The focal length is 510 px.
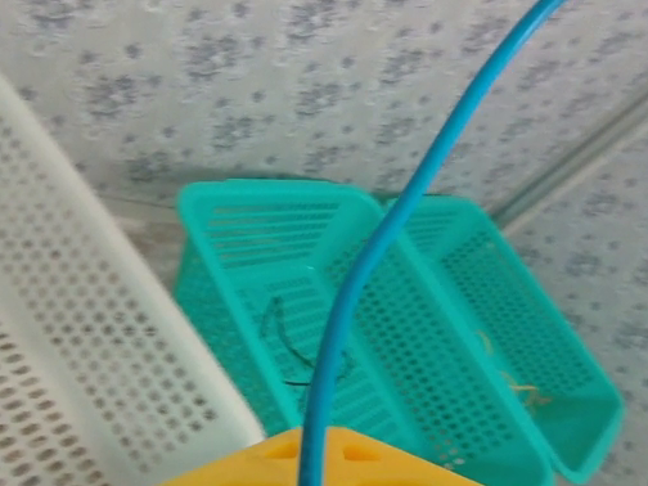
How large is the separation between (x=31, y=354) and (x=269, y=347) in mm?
205

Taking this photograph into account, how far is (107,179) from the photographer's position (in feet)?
1.553

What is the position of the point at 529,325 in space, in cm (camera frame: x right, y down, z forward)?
(29.0, 11.8, 71.3)

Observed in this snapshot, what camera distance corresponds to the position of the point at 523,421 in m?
0.475

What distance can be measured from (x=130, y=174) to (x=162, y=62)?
12.5 cm

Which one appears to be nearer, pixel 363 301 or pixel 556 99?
pixel 363 301

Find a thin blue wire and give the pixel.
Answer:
(370,252)

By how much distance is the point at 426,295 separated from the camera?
521 millimetres

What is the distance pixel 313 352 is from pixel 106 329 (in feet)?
0.767

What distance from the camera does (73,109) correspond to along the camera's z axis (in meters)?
0.403

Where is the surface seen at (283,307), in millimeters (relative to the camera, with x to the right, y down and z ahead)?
(-42, 67, 519)

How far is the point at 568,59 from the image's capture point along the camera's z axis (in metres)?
0.576

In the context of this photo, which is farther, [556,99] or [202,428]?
[556,99]

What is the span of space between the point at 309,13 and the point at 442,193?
37.4 centimetres

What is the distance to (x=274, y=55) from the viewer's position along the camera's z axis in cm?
43.3

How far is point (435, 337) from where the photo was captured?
515 millimetres

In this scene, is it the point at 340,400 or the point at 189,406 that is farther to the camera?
the point at 340,400

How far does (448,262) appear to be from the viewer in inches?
30.75
